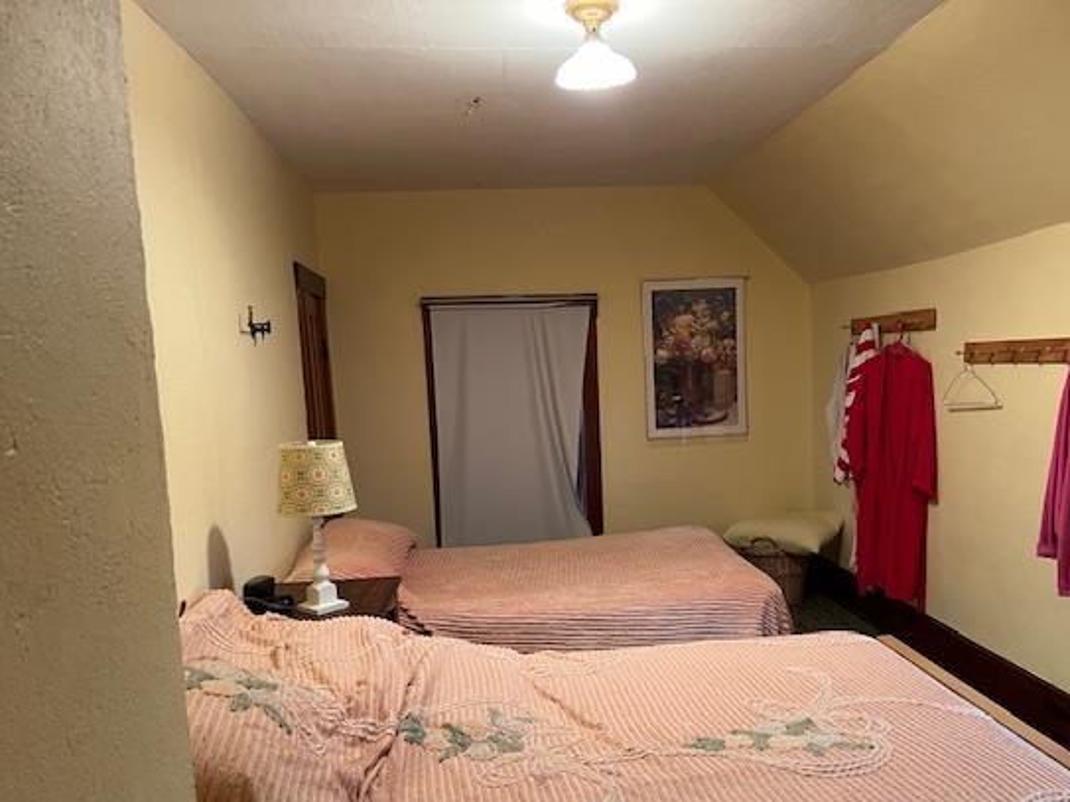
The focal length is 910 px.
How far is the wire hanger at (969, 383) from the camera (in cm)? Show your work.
Endpoints: (942, 404), (1003, 404)
Physical span ≈ 25.8 cm
Span in the image = 1003 − 942 = 61 px
Depth = focal length × physical span / span in the image = 910 × 25.8 / 61 = 384.9 cm
